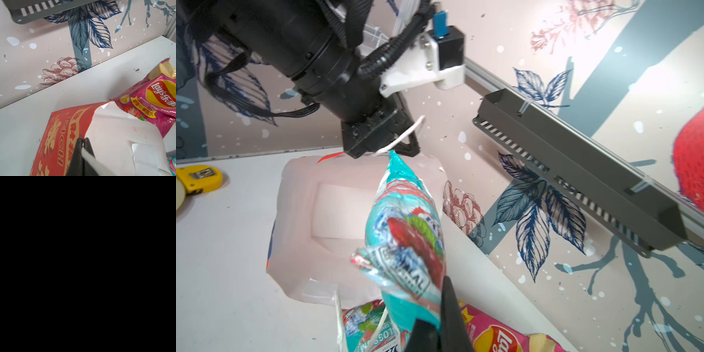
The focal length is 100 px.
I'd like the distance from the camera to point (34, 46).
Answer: 0.362 m
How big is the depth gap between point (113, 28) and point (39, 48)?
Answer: 0.108 m
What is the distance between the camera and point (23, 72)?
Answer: 0.406 m
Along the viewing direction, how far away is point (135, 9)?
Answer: 0.469 m
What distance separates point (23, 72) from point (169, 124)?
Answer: 0.558 m
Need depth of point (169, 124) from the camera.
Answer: 0.321 m
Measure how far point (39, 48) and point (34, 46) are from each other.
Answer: 0.019 m
